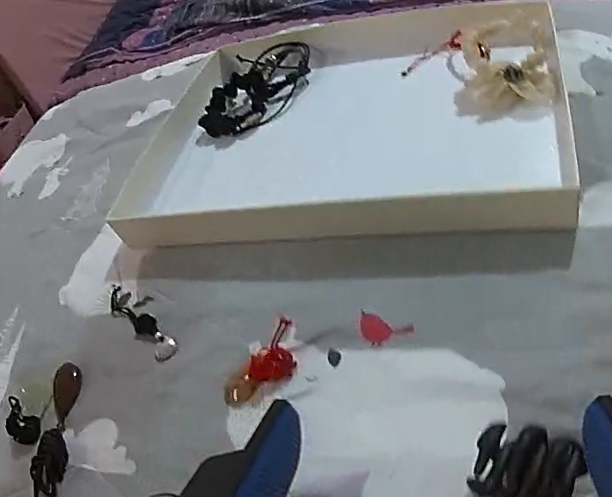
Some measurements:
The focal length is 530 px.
1. Given the spot at pixel 546,457 and the spot at pixel 221,180, return the one farther from the camera. Tell me briefly.
The spot at pixel 221,180 is the farther one.
2. Which is at less depth: the spot at pixel 209,166 or the spot at pixel 401,420? Tell me briefly.
I'd say the spot at pixel 401,420.
3. Please verify whether the lens is less than 600 millimeters from the spot at pixel 444,34.
Yes
4. Please compute the straight-line distance between the spot at pixel 546,457 and the spot at pixel 221,180. Give it in mm. Tell me briefly.
I'd say 321 millimeters.
5. Looking at this photo, is the spot at pixel 260,283 farther from the camera than the spot at pixel 18,45?
No
